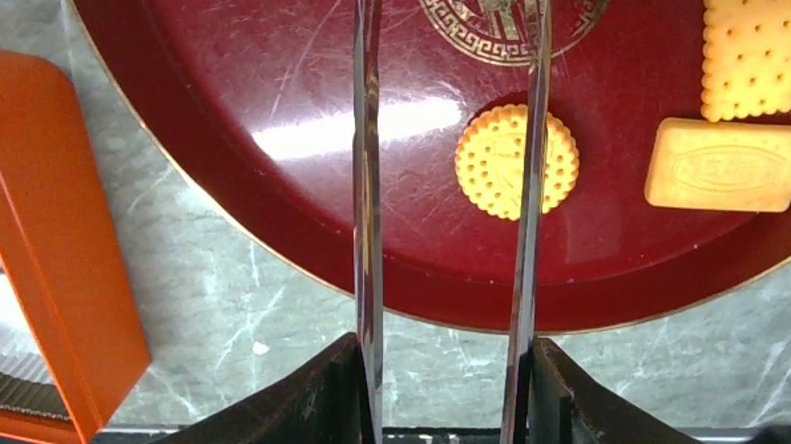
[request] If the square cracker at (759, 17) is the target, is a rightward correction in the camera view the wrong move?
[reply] no
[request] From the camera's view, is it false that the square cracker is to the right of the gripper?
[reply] no
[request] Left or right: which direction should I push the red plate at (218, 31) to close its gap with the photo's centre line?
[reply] right
